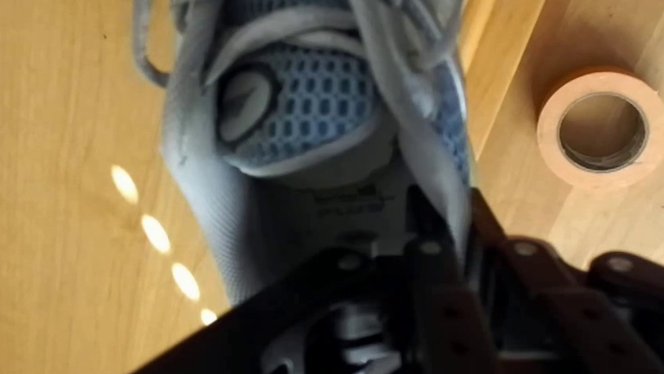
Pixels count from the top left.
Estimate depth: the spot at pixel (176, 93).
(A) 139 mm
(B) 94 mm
A
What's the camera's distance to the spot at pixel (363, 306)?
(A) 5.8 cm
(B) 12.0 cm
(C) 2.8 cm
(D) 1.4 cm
B
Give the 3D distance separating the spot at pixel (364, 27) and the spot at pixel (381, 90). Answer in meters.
0.015 m.
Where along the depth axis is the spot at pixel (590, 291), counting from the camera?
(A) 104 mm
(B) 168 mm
A
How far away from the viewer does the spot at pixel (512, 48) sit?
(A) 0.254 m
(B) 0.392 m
A
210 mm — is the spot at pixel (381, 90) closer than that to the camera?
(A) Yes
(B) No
A
